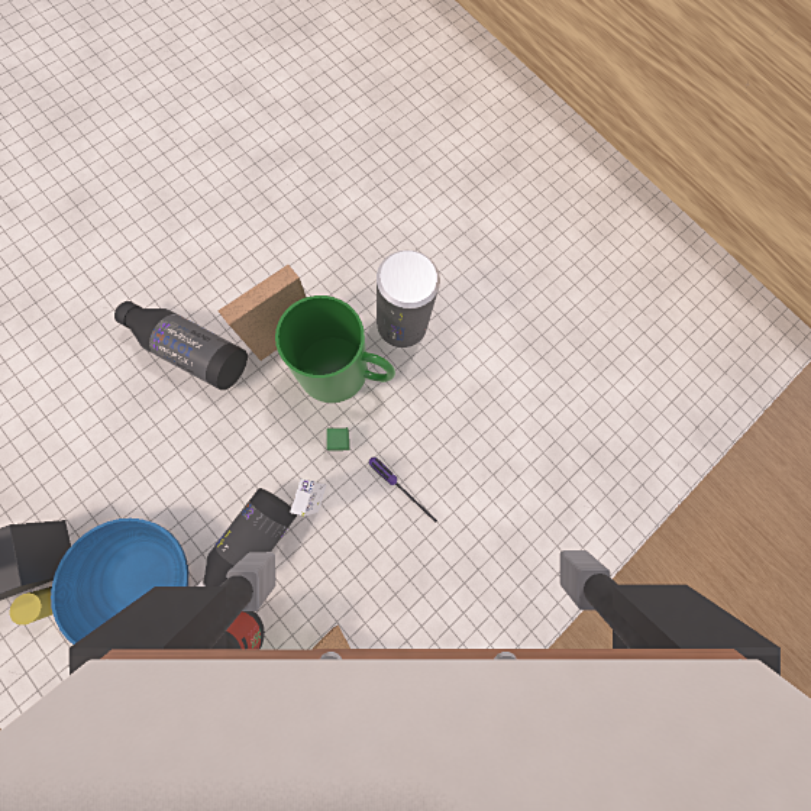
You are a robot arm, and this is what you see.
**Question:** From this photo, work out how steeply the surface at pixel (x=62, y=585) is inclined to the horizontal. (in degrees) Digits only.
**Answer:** 71

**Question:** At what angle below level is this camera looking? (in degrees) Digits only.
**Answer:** 77

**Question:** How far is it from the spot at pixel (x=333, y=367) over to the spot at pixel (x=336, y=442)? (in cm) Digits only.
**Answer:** 10.1

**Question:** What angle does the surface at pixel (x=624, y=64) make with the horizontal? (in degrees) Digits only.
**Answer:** 90

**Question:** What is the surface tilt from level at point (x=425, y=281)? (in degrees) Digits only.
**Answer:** 0

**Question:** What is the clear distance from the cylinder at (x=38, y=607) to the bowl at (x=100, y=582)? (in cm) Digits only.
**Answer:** 1.8

